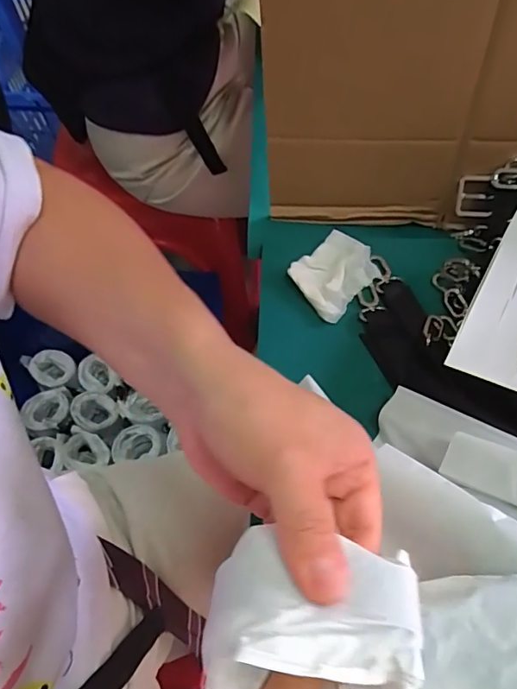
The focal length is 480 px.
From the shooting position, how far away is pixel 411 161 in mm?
452

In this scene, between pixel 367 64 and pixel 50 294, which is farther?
pixel 367 64

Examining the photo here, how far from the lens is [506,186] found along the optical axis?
43.9cm

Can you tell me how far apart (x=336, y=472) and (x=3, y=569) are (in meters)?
0.159

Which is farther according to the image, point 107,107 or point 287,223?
point 107,107

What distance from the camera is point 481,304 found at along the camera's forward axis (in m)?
0.338

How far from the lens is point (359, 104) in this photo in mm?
603

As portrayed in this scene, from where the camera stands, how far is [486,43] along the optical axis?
461mm

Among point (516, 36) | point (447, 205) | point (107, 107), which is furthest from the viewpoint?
point (107, 107)

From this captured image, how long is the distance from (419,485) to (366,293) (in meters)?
0.222

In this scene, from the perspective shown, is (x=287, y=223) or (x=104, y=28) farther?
(x=104, y=28)

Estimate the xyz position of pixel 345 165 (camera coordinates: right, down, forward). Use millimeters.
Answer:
(84, -153, 469)

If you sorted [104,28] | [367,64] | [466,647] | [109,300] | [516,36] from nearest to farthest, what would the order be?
1. [466,647]
2. [109,300]
3. [516,36]
4. [367,64]
5. [104,28]

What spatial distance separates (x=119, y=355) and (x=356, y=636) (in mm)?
185

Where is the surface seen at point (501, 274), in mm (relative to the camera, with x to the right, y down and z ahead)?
(181, -46, 353)

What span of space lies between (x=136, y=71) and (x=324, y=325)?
45.9cm

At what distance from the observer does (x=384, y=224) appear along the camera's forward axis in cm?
50.2

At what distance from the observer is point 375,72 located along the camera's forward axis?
21.53 inches

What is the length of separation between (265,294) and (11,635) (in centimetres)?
31.0

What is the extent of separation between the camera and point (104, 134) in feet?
2.484

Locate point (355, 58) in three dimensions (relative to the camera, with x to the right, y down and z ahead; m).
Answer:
(0.104, -0.276, 0.541)

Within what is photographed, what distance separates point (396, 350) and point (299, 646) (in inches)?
10.86

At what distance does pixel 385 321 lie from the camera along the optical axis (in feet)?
1.334
